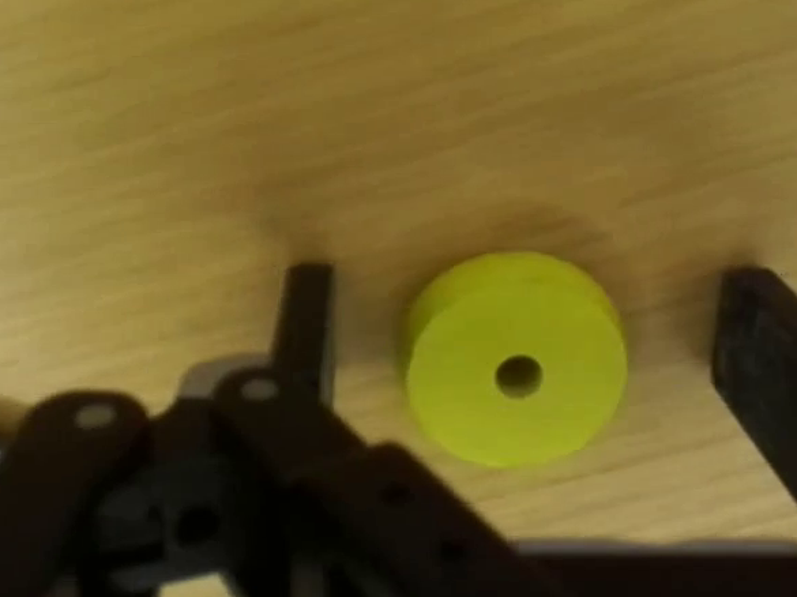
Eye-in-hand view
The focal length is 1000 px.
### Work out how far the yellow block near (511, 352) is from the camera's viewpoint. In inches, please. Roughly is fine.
6in

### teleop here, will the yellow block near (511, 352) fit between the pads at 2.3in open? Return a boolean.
True

